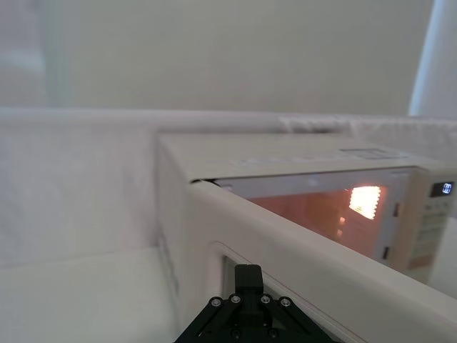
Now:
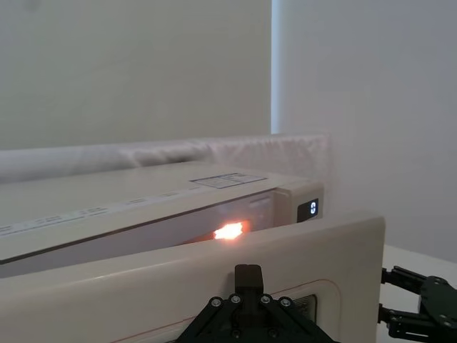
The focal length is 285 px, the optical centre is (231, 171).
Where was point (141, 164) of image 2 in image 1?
[293, 131]
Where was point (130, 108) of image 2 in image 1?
[285, 83]
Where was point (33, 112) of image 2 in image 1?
[221, 83]
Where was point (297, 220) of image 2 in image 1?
[429, 195]
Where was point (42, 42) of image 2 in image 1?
[234, 30]
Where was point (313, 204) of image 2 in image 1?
[449, 185]
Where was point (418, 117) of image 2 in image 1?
out of view
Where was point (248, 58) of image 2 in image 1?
[401, 34]
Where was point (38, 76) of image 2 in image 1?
[228, 56]
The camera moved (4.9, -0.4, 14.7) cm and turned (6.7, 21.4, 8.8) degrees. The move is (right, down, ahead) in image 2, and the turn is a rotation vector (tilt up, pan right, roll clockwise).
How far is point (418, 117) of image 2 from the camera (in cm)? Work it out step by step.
Same point in image 1: out of view, so can't triangulate
Depth by eye ≈ 78.9 cm
